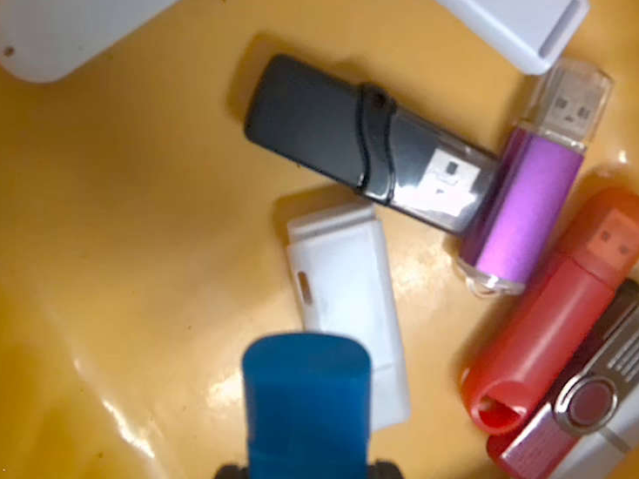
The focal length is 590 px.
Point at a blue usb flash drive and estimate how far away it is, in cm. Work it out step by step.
Pixel: (306, 411)
Edges: (250, 470), (366, 470)
Size in pixels = 366 - 250 = 116 px
Physical size ≈ 1.6 cm
Distance from the camera = focal length * physical size / size in pixels = 590 * 1.6 / 116 = 8.1 cm
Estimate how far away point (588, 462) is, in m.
0.156
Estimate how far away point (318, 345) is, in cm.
7.9
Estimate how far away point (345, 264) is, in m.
0.124
